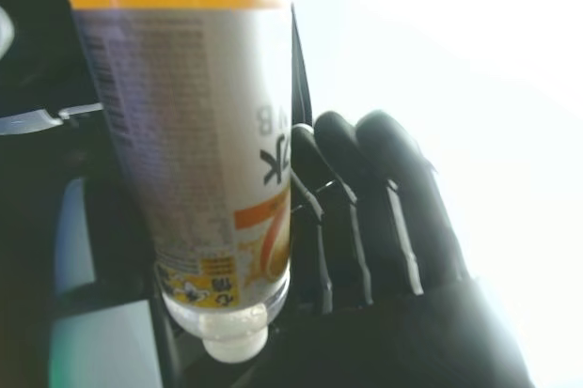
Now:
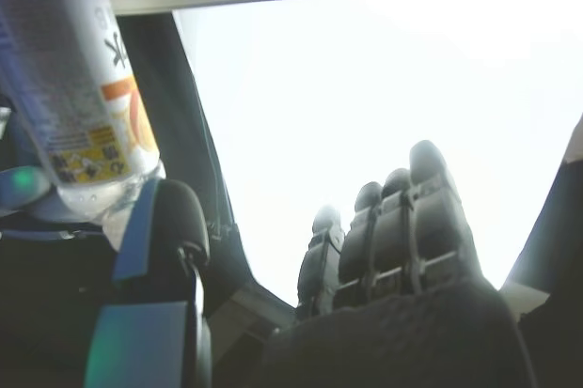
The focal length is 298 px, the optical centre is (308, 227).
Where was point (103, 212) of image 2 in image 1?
moved
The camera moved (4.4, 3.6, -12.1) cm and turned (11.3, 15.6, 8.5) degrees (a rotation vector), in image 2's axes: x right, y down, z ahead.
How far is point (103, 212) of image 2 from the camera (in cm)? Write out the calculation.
Same point in image 1: it moved, so can't triangulate
Depth by eye ≈ 16.2 cm
